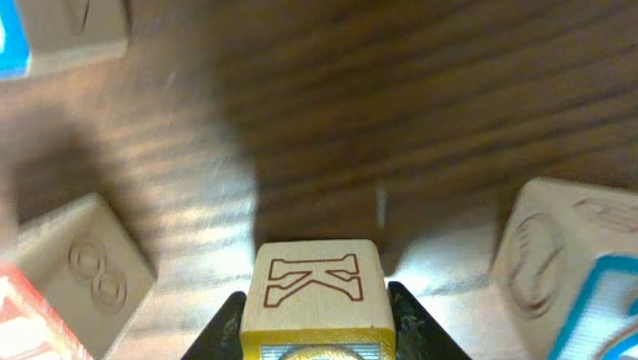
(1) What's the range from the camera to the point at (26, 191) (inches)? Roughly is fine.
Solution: Its depth is about 4 in.
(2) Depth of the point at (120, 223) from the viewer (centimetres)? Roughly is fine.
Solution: 10 cm or so.
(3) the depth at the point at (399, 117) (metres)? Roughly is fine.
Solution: 0.09 m or so.
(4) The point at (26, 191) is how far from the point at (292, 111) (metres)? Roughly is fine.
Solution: I get 0.08 m.
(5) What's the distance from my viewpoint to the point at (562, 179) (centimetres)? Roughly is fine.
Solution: It's about 9 cm away.
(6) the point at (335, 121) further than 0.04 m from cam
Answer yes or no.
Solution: Yes.
